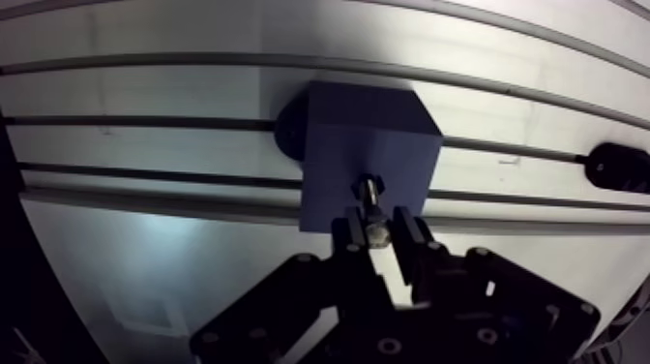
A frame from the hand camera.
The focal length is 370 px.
farther one between the blue block at column 368, row 155 and pixel column 216, row 109	pixel column 216, row 109
the blue block at column 368, row 155 to pixel column 291, row 59 straight line	9.3 cm
pixel column 176, row 182–pixel column 265, row 261 distance	10.7 cm
